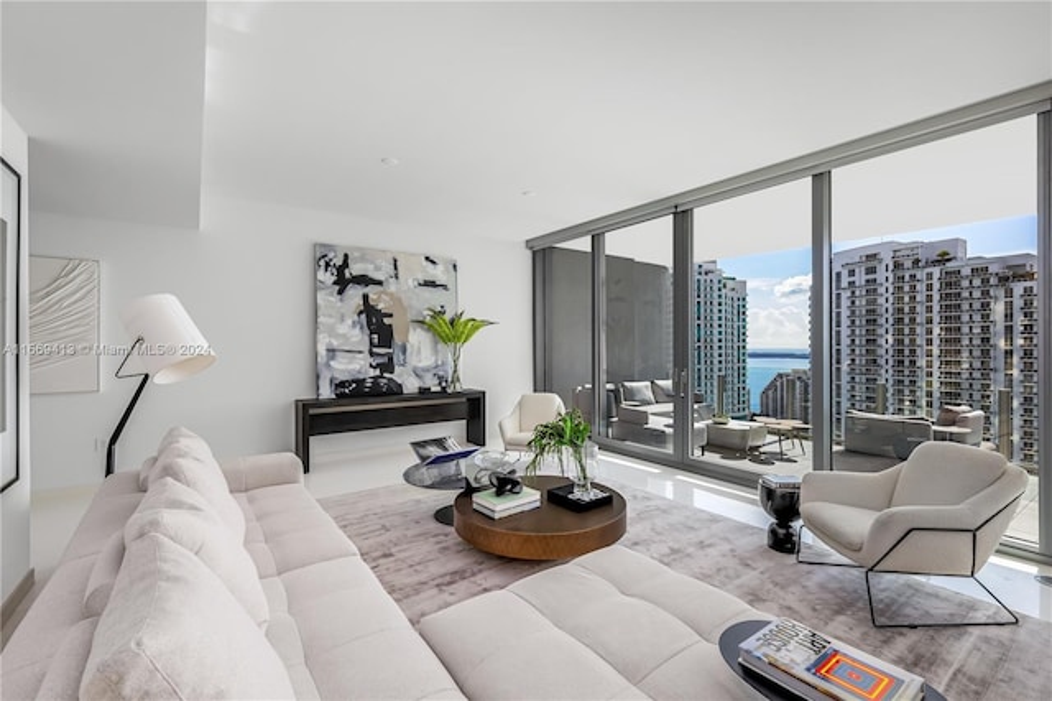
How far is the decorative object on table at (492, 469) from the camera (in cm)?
335.2
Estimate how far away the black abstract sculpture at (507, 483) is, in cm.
292.4
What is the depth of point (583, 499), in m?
2.941
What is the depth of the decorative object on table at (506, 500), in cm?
283.6
